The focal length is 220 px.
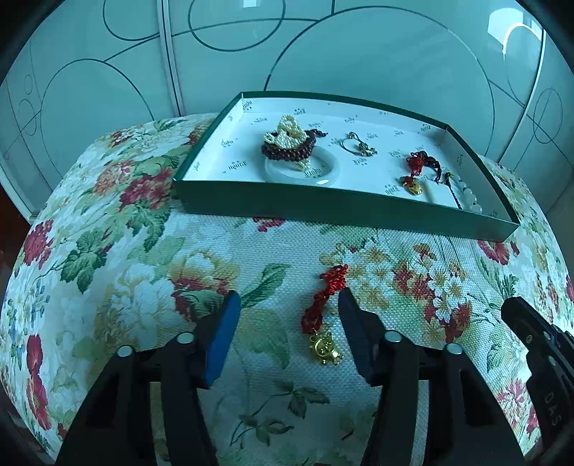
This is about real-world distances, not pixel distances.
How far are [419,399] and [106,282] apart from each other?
23.8 centimetres

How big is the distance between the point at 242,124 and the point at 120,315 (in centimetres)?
25.9

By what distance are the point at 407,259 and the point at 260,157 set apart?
16.7 centimetres

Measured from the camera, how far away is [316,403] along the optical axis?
0.095 meters

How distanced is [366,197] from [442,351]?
0.104 m

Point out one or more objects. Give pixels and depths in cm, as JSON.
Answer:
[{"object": "gold charm", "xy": [325, 348], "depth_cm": 11.0}, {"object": "green tray", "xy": [341, 212], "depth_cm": 15.3}]

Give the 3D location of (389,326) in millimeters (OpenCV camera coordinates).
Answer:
(63, 55, 121)

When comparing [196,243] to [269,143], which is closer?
[196,243]

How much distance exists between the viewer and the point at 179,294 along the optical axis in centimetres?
12.9

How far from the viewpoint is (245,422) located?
0.285 ft

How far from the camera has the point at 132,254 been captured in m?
0.144

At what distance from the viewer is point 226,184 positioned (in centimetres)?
13.8

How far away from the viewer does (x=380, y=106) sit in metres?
0.259

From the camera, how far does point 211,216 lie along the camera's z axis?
167 mm

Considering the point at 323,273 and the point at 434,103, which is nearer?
the point at 323,273

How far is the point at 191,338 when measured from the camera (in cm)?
7.4

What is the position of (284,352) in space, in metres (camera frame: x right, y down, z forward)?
(-0.003, 0.063, 0.113)
